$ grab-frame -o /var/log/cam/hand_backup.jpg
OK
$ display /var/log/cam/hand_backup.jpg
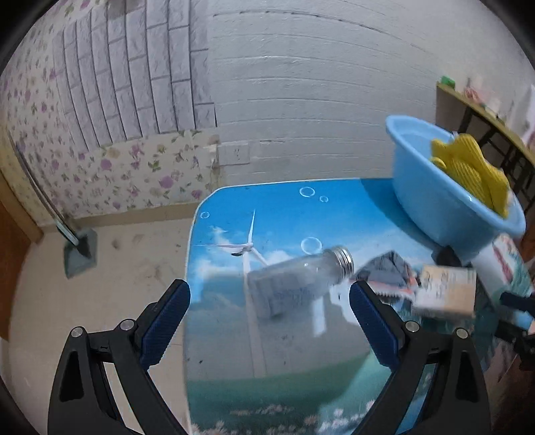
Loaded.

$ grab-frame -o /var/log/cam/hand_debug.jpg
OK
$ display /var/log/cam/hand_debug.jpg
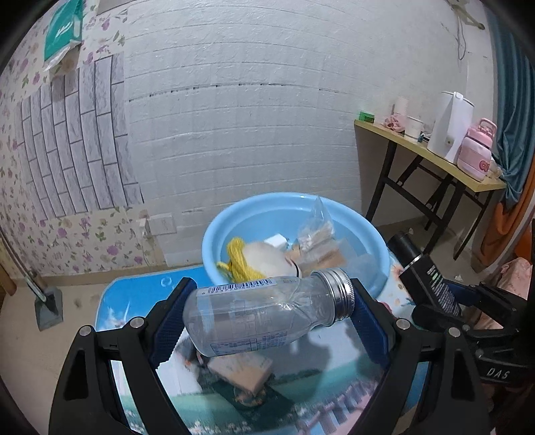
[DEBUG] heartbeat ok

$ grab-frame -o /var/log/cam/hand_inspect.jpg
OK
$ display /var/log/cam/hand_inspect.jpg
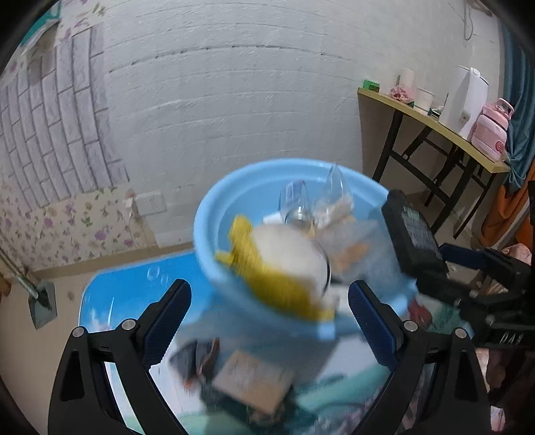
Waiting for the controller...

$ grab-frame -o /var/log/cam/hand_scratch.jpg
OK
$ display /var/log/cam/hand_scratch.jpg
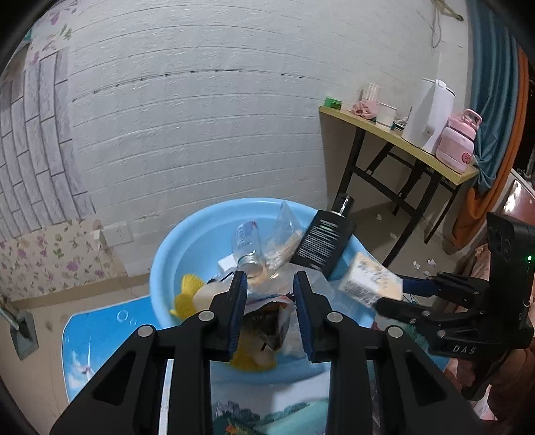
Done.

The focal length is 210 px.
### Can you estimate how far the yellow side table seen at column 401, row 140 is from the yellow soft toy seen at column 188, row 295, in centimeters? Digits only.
61.5

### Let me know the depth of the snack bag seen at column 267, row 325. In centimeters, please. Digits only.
12.7

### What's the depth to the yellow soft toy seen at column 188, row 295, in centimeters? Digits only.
14.3

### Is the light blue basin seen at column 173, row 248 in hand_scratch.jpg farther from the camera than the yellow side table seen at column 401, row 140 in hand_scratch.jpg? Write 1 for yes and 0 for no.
0

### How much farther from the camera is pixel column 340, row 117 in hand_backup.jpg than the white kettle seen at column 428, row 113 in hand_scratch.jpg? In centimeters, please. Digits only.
29.6

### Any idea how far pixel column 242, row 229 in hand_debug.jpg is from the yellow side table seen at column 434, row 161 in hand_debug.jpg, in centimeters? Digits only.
57.6

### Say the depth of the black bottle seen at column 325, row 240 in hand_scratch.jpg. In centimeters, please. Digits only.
24.1

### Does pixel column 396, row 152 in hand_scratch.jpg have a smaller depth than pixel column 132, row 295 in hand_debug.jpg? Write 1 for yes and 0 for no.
0

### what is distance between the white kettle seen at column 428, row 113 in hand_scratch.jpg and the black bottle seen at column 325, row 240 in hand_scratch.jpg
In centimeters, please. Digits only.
45.7

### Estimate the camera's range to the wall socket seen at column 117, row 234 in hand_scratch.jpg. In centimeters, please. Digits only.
62.0

